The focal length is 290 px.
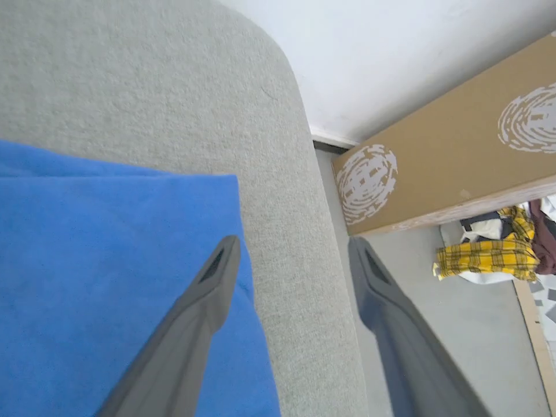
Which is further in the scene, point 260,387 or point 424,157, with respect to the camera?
point 424,157

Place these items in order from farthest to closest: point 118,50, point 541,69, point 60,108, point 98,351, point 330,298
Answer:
point 541,69
point 330,298
point 118,50
point 60,108
point 98,351

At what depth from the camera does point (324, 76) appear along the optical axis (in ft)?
1.914

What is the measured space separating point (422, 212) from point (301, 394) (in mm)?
546

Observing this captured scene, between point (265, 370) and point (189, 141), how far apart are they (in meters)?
0.170

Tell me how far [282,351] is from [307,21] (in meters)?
0.475

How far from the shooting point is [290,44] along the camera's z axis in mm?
493

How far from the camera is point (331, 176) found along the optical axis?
2.743 feet

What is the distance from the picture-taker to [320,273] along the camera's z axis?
256 mm

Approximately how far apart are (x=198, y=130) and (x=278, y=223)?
98 mm

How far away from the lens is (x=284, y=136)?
29.0 centimetres

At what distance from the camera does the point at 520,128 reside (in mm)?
480

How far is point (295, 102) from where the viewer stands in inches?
13.10

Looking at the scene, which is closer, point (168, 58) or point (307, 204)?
point (168, 58)

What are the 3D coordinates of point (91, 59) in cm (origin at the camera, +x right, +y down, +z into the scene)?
(-12.3, -9.8, 19.1)

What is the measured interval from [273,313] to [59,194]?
0.493 feet

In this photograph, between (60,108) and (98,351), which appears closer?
(98,351)

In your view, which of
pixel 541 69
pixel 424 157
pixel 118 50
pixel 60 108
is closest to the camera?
pixel 60 108

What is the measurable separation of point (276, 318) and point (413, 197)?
1.793 feet

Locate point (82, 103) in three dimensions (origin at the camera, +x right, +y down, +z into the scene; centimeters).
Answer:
(-11.9, -6.4, 17.7)

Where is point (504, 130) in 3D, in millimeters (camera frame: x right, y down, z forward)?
(422, -147, 502)

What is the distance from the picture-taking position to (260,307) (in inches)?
8.20

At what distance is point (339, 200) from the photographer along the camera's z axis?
2.701ft
